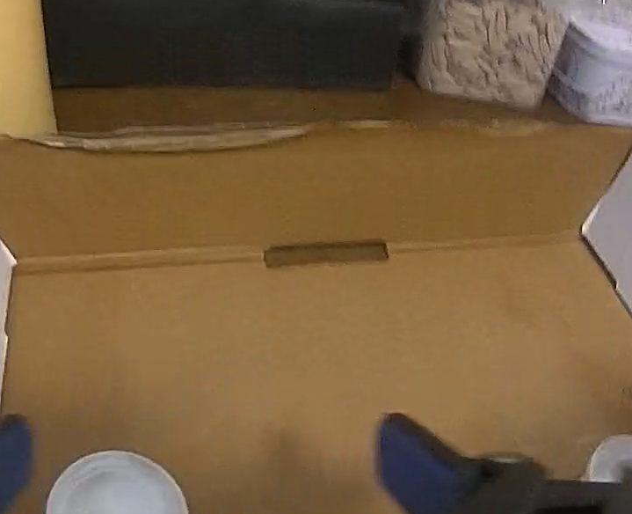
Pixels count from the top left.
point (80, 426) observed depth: 0.22 m
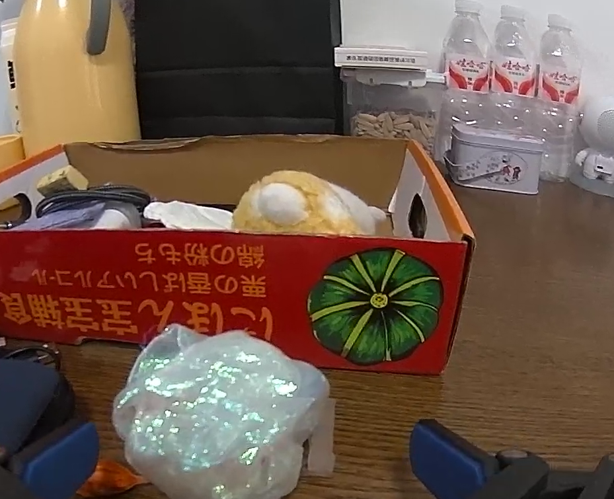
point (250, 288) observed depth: 0.22 m
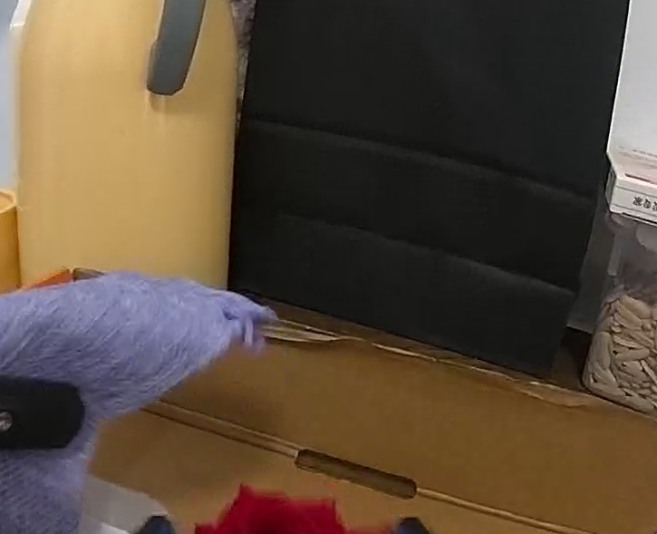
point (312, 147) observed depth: 0.47 m
